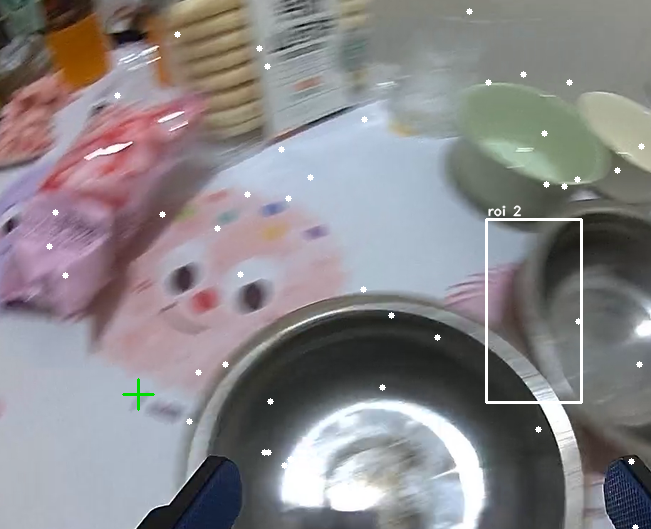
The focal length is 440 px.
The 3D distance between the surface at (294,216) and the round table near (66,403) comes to 20.7cm.
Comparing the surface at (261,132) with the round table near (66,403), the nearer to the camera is the round table near (66,403).
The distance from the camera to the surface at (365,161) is 34.7cm.
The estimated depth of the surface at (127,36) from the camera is 48.1cm.
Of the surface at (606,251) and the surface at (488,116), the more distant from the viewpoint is the surface at (488,116).
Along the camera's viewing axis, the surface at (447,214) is 31.5cm out.
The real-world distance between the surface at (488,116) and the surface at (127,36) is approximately 46.1cm.
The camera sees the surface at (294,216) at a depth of 31.7cm.
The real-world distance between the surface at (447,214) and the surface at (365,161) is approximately 8.1cm.
